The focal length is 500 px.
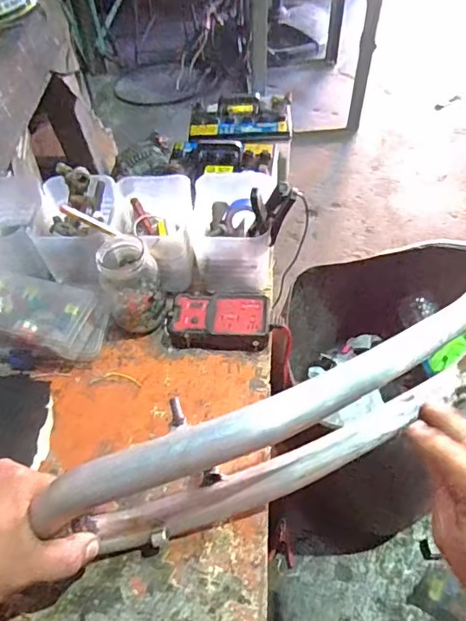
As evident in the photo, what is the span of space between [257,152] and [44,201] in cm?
71.2

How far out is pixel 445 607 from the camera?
0.798 meters

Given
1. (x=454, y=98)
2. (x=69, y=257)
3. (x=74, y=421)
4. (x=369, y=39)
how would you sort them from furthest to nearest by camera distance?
(x=454, y=98) → (x=369, y=39) → (x=69, y=257) → (x=74, y=421)

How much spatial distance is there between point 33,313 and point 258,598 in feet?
1.195

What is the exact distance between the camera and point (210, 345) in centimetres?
53.3

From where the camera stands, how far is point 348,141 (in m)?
1.518

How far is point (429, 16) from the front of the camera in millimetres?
1714

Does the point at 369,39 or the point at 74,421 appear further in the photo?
the point at 369,39

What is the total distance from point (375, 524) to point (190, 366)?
1.783ft

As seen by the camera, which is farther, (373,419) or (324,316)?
(324,316)

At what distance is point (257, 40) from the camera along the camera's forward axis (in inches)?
52.54

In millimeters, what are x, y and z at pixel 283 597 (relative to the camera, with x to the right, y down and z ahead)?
(82, 473, 815)

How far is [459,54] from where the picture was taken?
68.51 inches

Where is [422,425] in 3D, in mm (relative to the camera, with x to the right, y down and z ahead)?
(156, 97, 418)

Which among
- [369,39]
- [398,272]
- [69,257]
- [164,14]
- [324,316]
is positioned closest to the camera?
[69,257]

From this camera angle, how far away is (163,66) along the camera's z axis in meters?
1.901

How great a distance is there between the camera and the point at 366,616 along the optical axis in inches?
31.30

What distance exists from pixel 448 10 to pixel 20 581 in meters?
1.993

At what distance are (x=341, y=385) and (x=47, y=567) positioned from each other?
0.245 meters

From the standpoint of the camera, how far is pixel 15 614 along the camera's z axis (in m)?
0.406

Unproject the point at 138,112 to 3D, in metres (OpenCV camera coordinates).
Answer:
(-0.329, -0.677, 1.745)

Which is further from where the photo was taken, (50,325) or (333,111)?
(333,111)

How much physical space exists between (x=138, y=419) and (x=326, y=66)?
1651 millimetres
